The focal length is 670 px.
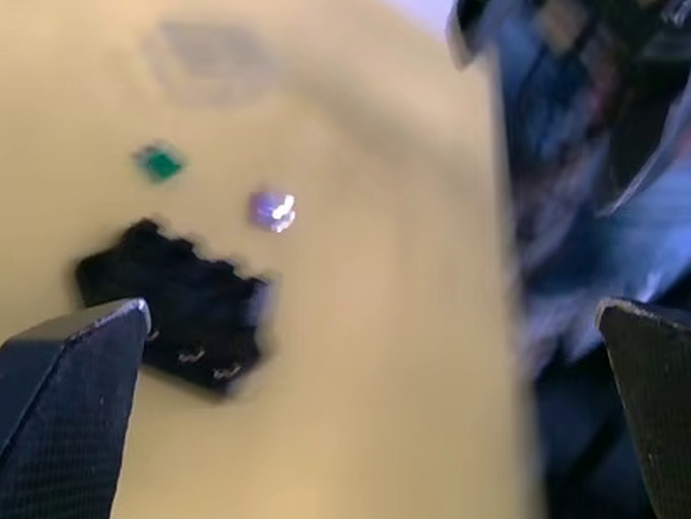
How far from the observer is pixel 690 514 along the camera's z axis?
80 mm

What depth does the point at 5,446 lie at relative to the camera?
0.059 m

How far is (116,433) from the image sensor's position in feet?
0.286

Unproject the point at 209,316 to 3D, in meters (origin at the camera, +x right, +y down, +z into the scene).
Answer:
(-0.049, 0.020, 0.236)

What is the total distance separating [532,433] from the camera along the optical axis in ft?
1.124

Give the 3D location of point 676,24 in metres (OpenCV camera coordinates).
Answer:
(0.104, -0.074, 0.214)

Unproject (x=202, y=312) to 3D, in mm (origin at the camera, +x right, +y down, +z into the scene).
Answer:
(-51, 19, 235)

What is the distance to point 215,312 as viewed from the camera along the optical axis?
0.237 meters

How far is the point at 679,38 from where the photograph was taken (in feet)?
0.708

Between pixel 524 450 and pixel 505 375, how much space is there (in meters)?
0.043

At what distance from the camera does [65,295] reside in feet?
0.806

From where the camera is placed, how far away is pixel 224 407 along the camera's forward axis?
252mm

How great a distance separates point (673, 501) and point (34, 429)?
75 millimetres

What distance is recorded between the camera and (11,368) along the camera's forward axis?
69mm
